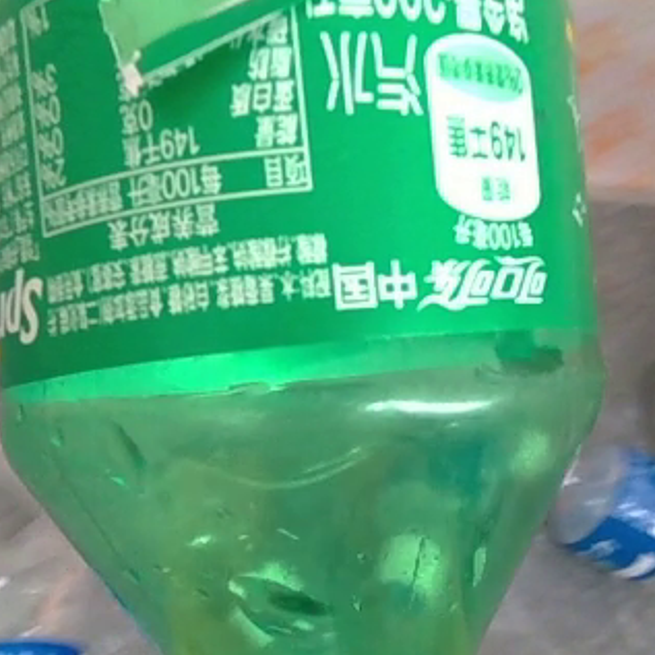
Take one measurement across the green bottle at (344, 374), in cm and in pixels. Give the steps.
True span ~ 5.0 cm
Edge pixels: (2, 407), (595, 350)
Apparent span = sqrt((595 - 2)**2 + (407 - 350)**2) = 596 px
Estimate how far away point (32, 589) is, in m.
0.29
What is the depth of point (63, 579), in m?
0.34
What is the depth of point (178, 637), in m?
0.07
